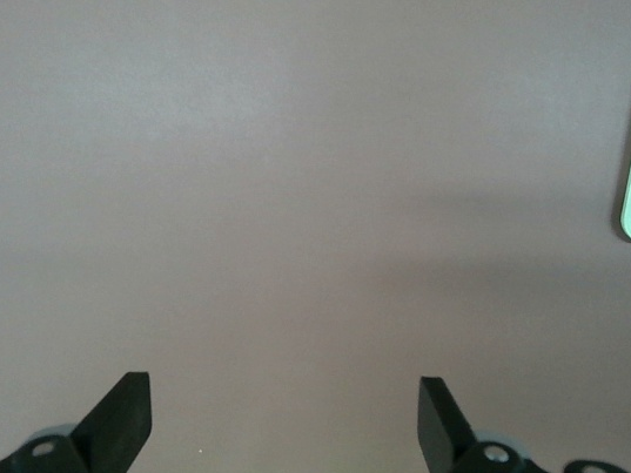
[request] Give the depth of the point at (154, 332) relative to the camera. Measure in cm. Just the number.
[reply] 62.8
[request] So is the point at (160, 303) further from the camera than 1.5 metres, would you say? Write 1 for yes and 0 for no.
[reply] 0
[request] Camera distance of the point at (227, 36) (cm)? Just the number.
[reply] 54.3
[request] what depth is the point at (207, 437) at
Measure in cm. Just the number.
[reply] 65.7
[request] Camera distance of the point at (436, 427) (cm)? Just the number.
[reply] 12.7
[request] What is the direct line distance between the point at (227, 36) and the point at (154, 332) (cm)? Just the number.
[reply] 40.1
